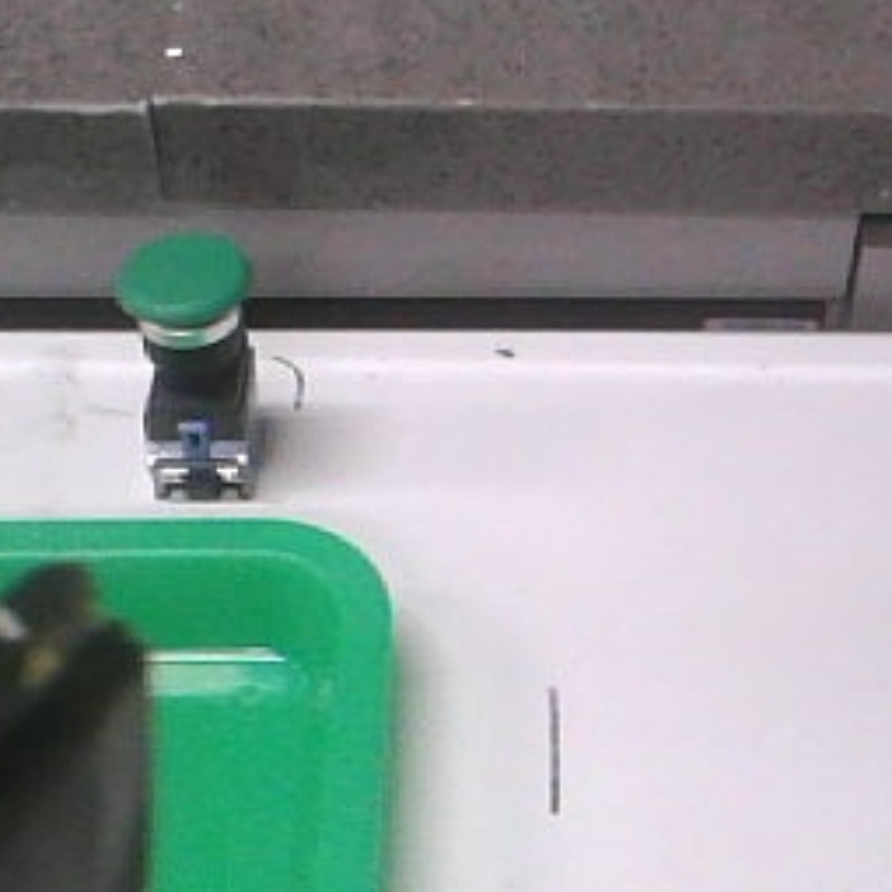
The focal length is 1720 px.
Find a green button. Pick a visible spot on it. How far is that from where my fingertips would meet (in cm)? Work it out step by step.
Where the fingertips would meet: at (547, 676), depth ≈ 11.7 cm
Green button: at (183, 281), depth ≈ 48.8 cm
Ahead = object depth - fingertip depth = 48.8 - 11.7 = 37.1 cm
Right of the fingertips ≈ -9.4 cm
Down from the fingertips ≈ -1.0 cm
Total distance = √(ahead² + right² + down²) = √(37.1² + (-9.4)² + (-1.0)²) = 38.3 cm
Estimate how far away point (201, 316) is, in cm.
48.2
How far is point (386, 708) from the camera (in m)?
0.426
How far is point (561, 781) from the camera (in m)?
0.441
